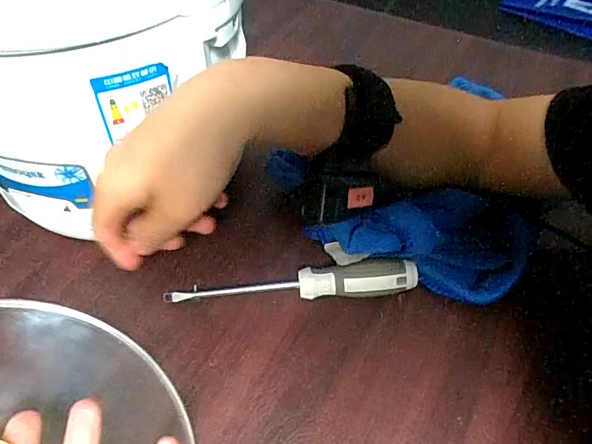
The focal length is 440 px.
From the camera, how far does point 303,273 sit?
328 mm

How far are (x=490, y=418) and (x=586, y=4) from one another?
1.489 m

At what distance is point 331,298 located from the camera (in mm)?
332

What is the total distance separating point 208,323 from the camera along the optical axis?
0.329 m

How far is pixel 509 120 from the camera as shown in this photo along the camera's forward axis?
330mm

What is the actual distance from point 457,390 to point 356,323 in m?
0.080

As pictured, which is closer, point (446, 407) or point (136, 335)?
point (446, 407)

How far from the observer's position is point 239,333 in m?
0.323

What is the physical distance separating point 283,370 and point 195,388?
6.0 cm

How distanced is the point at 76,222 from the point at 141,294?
0.237 feet

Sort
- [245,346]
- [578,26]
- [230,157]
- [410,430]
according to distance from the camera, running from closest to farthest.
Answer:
[230,157]
[410,430]
[245,346]
[578,26]

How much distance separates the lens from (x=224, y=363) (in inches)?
12.03

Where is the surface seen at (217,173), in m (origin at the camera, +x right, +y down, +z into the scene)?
(-0.040, -0.025, 0.226)

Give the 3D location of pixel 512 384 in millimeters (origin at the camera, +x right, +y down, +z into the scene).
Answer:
(149, 111, 303)

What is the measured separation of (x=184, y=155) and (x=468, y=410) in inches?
9.39

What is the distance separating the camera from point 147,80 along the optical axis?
260 millimetres

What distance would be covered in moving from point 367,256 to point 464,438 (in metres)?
0.131

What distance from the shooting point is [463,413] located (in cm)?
28.6

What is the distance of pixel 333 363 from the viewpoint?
0.306m

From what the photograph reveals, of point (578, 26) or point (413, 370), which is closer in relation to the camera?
point (413, 370)

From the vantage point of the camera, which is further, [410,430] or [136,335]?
[136,335]

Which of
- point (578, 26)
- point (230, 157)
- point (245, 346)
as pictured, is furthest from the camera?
point (578, 26)

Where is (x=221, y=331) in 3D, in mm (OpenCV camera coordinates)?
(-55, 80, 324)
